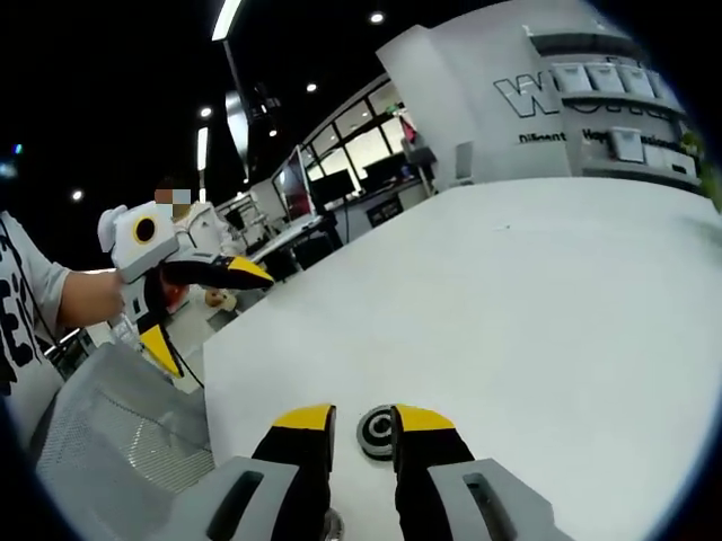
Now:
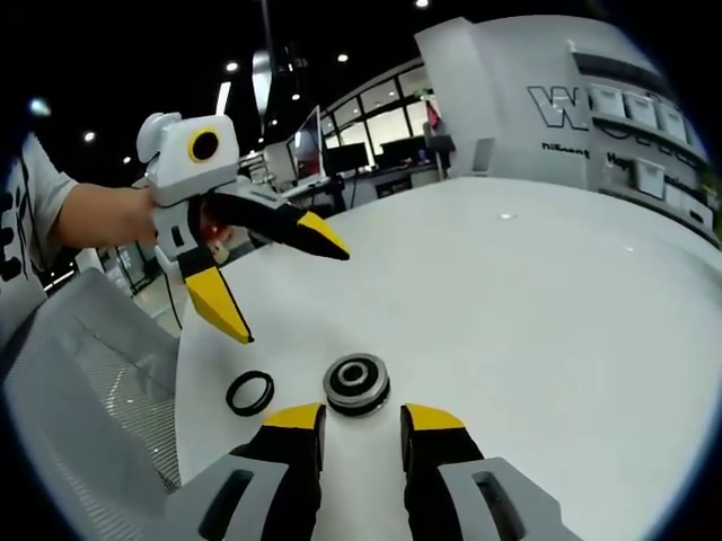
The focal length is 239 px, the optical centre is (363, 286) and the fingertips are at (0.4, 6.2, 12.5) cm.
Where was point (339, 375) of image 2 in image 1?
[369, 428]
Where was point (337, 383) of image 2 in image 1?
[369, 435]
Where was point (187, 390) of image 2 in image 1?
[221, 440]
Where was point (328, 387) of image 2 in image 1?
[361, 437]
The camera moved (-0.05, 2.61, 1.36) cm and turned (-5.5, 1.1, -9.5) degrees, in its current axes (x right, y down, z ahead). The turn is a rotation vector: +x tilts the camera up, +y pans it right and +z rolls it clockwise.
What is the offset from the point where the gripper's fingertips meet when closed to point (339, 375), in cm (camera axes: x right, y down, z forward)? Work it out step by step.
Match in image 1: (369, 428)
Lens distortion: too large to triangulate
Estimated depth ≈ 14.4 cm
Right of the camera ≈ -1.6 cm
Down from the camera ≈ 5.7 cm
Offset = (right, down, depth) − fingertips = (-1.6, 5.7, 14.4) − (0.4, 6.2, 12.5) = (-2.0, -0.5, 1.9) cm
Between the fingers? no
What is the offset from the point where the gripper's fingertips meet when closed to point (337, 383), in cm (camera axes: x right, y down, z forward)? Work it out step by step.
Match in image 1: (369, 435)
Lens distortion: too large to triangulate
Estimated depth ≈ 14.0 cm
Right of the camera ≈ -1.6 cm
Down from the camera ≈ 6.1 cm
Offset = (right, down, depth) − fingertips = (-1.6, 6.1, 14.0) − (0.4, 6.2, 12.5) = (-2.0, -0.1, 1.5) cm
Between the fingers? maybe
